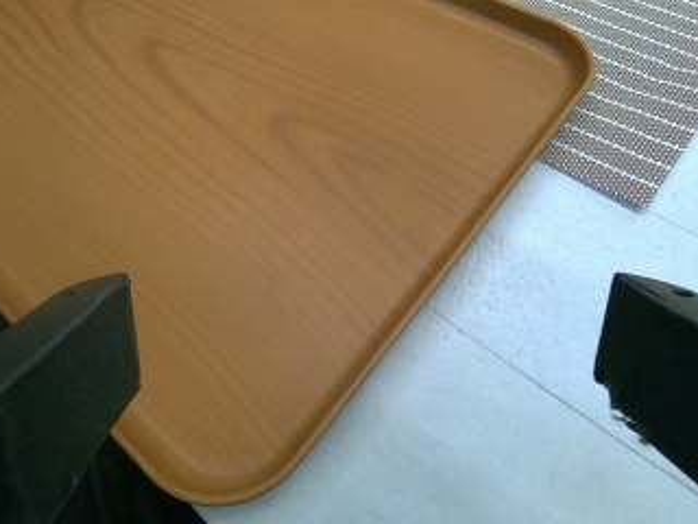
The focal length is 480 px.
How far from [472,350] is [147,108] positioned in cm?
19.4

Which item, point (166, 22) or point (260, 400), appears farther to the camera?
point (166, 22)

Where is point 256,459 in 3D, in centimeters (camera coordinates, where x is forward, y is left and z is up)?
(15.9, 3.2, -6.7)

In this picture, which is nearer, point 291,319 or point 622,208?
point 291,319

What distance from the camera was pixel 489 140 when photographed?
21.9cm

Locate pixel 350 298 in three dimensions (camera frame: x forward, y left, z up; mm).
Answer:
(186, 0, -14)

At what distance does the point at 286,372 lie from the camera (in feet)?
0.568

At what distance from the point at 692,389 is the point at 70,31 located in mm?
327

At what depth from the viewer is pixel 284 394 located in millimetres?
170

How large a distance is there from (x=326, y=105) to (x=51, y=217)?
5.45 inches

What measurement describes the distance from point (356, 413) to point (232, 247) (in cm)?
8.4

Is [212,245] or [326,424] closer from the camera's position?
[326,424]

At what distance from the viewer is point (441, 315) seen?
0.609 ft

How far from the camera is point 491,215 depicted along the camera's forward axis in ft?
0.643

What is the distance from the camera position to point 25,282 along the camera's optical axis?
0.193 metres

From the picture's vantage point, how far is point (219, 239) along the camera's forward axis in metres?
0.200

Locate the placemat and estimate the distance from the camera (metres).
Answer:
(666, 88), 0.235 metres

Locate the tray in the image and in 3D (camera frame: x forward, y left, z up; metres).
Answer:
(221,164), at (0.218, 0.060, 0.045)

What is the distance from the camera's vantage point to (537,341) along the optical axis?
181mm
